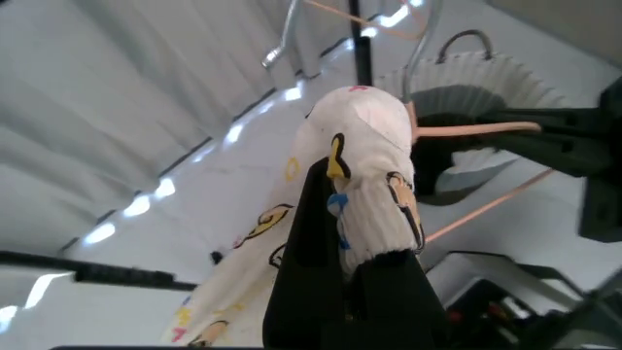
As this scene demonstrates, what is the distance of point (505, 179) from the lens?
1194 millimetres

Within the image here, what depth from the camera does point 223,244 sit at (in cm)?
131.4

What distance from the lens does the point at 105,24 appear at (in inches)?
34.56

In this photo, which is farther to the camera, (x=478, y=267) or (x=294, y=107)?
(x=294, y=107)

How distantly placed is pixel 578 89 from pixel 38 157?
2.05 meters

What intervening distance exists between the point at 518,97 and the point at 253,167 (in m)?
1.02

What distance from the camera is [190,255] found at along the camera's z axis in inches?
52.27

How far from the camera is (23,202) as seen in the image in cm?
116.2

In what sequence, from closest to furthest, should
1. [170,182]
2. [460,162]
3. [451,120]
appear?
[460,162]
[451,120]
[170,182]

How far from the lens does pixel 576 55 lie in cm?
135.0

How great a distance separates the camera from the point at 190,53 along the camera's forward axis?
113.0cm

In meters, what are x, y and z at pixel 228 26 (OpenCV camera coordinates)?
(-0.288, -0.535, 1.124)

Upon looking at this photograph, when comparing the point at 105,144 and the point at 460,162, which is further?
the point at 105,144

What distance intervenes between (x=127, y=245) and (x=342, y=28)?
4.559ft

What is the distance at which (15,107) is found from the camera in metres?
0.89

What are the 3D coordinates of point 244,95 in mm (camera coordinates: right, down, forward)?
(-299, -370, 1450)

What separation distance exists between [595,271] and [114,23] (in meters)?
1.69

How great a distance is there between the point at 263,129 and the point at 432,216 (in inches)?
32.62

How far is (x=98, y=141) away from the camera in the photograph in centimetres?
117.6

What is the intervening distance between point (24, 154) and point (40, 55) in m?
0.36

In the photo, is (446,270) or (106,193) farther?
(106,193)

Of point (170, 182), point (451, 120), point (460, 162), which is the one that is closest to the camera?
point (460, 162)

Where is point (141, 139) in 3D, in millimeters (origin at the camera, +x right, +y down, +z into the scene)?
(-699, -152, 1306)
